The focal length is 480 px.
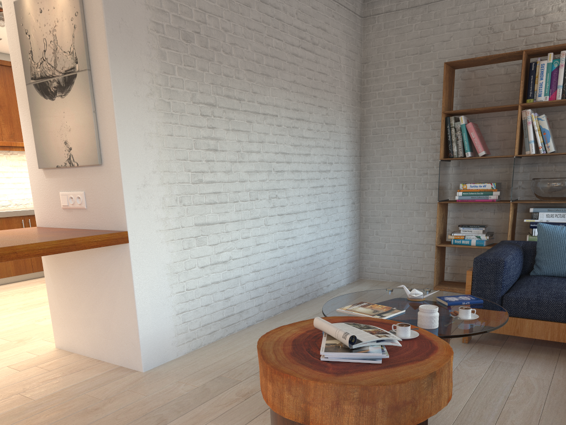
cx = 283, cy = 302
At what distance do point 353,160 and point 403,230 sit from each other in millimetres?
953

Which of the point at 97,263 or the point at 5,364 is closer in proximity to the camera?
the point at 97,263

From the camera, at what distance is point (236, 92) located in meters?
3.60

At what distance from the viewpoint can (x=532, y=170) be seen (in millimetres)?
4568

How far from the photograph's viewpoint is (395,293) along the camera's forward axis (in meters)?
3.30

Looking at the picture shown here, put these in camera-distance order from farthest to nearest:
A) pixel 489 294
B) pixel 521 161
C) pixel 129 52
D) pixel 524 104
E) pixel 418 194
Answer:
1. pixel 418 194
2. pixel 521 161
3. pixel 524 104
4. pixel 489 294
5. pixel 129 52

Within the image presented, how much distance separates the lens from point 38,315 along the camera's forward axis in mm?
4623

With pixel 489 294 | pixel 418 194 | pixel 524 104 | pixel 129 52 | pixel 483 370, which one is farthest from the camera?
pixel 418 194

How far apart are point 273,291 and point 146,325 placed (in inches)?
56.6

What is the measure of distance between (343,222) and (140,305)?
2860 mm

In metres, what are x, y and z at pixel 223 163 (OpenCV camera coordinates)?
(-0.44, -1.02, 3.56)

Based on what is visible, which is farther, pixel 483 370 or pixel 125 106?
pixel 483 370

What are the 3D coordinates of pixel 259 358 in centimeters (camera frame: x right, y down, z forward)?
(-11, 25, 216)

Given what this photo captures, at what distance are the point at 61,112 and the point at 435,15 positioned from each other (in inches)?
147

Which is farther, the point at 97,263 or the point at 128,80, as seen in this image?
the point at 97,263

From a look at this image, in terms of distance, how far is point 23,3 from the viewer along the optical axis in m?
2.95

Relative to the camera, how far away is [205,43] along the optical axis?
328 centimetres

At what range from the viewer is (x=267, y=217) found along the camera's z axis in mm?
4095

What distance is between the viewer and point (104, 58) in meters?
2.70

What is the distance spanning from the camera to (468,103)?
4742 millimetres

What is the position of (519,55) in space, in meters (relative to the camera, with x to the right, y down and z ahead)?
(2.05, -2.14, 4.18)

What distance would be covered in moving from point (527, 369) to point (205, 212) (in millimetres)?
2377

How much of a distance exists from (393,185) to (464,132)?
1002 millimetres
